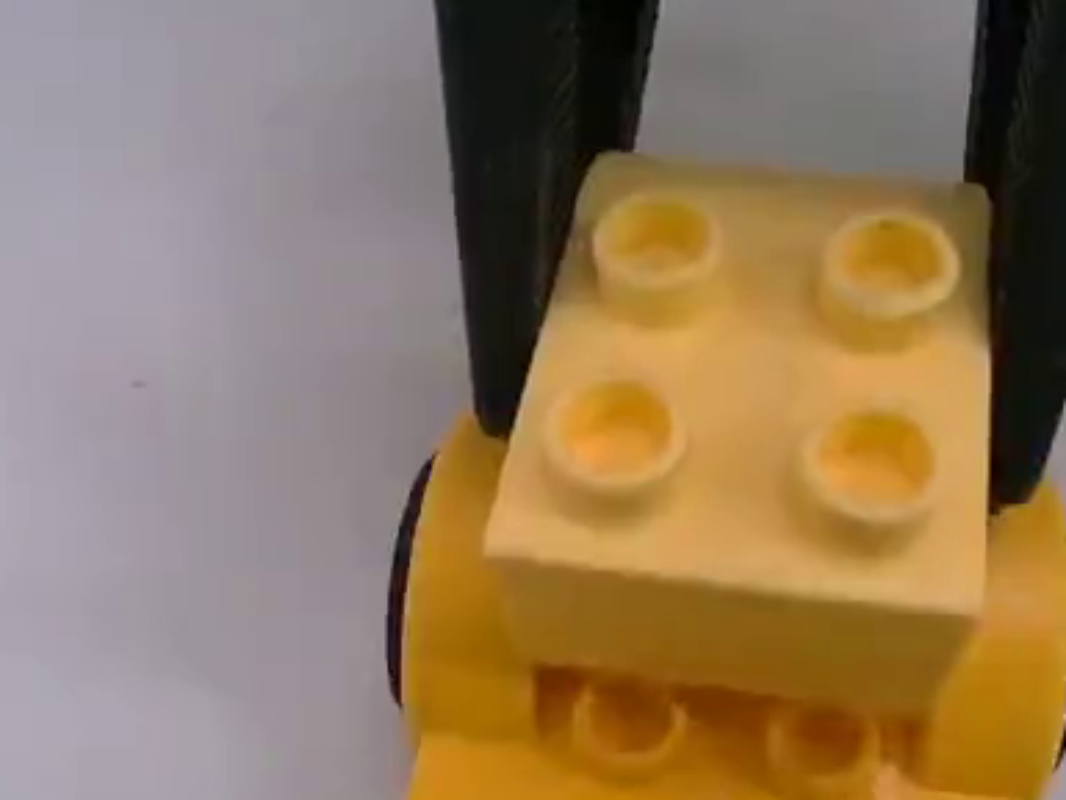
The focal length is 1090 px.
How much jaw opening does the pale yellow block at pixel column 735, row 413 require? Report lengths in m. 0.033 m
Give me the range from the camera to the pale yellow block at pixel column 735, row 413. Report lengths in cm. 7.6 cm
